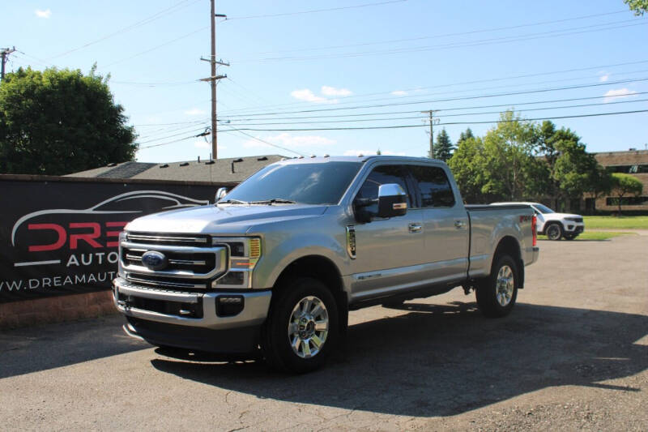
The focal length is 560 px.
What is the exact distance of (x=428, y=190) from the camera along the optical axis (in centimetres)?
721

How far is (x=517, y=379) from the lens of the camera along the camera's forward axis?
5152 millimetres

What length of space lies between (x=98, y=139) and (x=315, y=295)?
40.3 m

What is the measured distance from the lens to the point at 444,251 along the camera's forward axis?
7.09 m

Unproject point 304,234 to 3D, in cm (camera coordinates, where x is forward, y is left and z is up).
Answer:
(533, 19, -18)

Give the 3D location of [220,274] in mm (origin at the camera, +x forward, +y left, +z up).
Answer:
(4891, 895, -505)

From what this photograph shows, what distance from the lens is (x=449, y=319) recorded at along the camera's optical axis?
26.8ft

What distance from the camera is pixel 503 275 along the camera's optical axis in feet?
27.1

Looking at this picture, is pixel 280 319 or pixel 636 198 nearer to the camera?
pixel 280 319

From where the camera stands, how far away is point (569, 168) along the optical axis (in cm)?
6412

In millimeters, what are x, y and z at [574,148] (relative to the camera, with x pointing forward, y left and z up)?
(64188, -28507, 7645)

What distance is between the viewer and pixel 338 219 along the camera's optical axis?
226 inches

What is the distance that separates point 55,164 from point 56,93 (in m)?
5.13

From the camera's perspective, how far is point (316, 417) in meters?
4.24

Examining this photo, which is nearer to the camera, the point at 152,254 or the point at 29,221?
the point at 152,254

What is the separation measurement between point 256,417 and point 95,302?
17.2 ft

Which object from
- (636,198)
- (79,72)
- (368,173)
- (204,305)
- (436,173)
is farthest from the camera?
(636,198)

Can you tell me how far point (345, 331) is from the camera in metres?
5.82

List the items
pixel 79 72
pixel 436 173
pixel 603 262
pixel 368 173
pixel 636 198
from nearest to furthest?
pixel 368 173
pixel 436 173
pixel 603 262
pixel 79 72
pixel 636 198

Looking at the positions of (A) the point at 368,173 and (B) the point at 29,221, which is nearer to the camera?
(A) the point at 368,173

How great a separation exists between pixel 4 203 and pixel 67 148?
117 feet

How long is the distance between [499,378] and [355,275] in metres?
1.68

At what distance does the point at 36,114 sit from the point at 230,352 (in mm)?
41573
